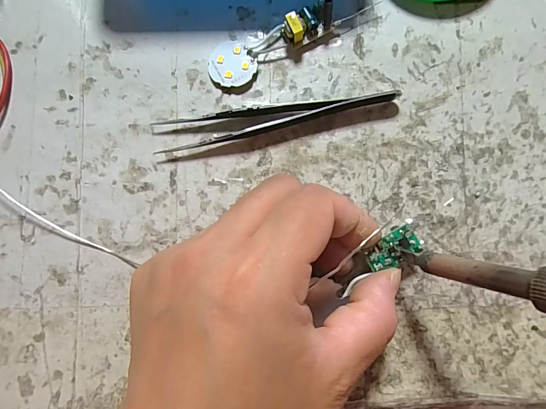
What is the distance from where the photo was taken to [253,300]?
0.098m

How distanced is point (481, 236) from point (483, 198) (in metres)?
0.018

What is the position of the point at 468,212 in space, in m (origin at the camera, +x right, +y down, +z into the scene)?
(0.091, 0.004, 0.163)

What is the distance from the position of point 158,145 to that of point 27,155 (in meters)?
0.065

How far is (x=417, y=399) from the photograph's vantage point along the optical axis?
15.7 centimetres

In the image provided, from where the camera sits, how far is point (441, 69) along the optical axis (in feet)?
0.551

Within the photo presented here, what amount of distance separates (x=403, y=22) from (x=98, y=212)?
17.4 cm

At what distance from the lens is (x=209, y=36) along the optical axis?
6.80 inches

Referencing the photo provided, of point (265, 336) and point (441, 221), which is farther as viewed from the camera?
point (441, 221)

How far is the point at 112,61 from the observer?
6.81 inches

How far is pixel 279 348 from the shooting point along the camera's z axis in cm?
10.0

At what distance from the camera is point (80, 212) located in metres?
0.169

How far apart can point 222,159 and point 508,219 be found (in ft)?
0.446

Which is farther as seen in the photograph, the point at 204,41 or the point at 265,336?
the point at 204,41

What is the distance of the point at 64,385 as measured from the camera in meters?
0.163

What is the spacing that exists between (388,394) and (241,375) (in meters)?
0.094

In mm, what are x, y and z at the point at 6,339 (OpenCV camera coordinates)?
(-126, 64, 166)

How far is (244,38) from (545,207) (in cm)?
16.2

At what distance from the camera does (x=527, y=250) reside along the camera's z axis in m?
0.160

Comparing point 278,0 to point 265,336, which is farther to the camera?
point 278,0

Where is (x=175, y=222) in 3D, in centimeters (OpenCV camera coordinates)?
(-4.7, 0.9, 16.7)
